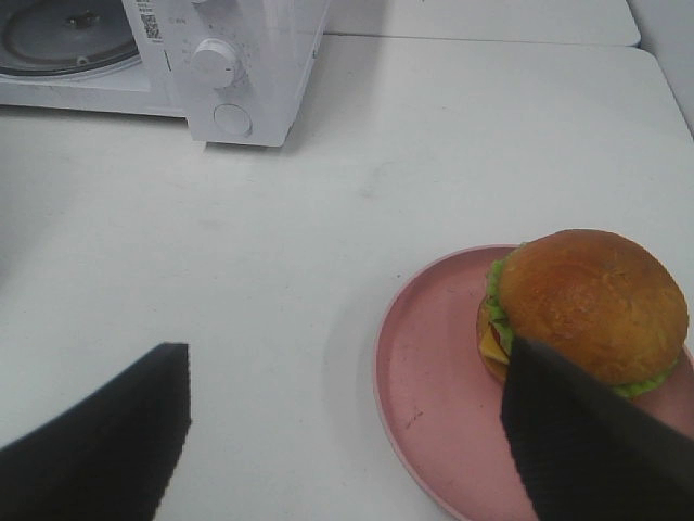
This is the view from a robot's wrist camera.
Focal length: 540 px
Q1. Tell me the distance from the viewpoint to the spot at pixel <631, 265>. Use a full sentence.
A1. Measured from the camera, the spot at pixel <631, 265> is 0.310 m away.

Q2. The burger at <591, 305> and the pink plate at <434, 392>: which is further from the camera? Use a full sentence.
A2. In terms of distance to the camera, between the burger at <591, 305> and the pink plate at <434, 392> the larger belongs to the pink plate.

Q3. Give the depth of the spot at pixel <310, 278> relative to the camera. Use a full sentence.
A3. Measured from the camera, the spot at pixel <310, 278> is 0.446 m away.

